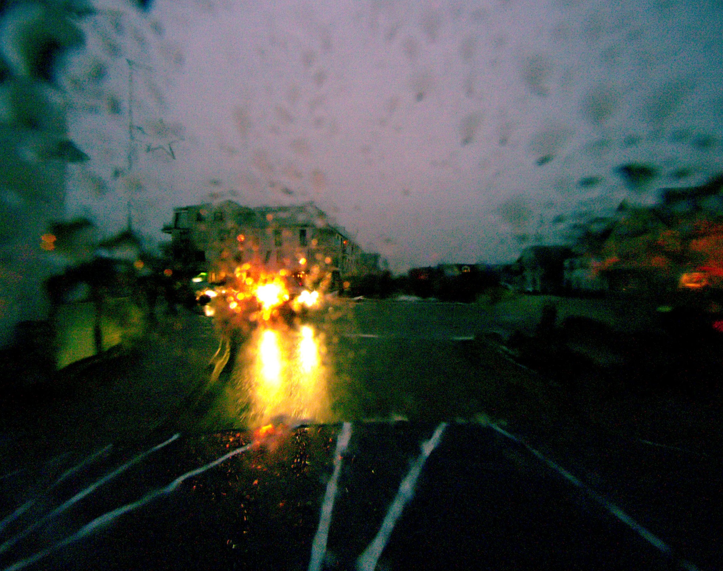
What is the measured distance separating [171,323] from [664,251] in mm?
44388

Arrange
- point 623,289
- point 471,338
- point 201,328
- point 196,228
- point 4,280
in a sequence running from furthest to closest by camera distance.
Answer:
point 196,228 → point 623,289 → point 201,328 → point 471,338 → point 4,280

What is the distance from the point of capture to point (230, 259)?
4274cm

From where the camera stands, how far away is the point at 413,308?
45.8 feet

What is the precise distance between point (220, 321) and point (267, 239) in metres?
33.8

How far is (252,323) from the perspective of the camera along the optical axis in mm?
10024

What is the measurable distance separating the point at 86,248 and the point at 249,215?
1643 inches

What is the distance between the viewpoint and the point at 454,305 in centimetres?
1500

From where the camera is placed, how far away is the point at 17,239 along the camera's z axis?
15.4 ft

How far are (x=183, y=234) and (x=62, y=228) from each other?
45.2m

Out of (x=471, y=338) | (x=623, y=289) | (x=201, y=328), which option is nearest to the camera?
(x=471, y=338)

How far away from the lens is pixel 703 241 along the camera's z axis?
27527mm

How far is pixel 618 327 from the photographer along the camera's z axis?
9.24 metres

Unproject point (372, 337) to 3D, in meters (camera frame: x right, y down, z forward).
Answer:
(0.26, 1.41, 7.81)

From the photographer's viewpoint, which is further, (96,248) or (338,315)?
(338,315)

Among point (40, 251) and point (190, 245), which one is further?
point (190, 245)

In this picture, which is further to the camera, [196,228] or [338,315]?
[196,228]

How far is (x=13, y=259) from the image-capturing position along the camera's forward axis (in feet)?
15.2

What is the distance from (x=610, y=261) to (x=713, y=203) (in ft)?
45.7

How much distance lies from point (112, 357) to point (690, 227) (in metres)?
42.2

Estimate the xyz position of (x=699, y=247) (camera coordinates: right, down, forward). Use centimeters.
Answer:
(3082, -352, 2775)

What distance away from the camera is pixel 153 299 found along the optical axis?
1002 centimetres

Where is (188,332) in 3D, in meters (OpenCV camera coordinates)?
(-4.84, 1.31, 7.74)
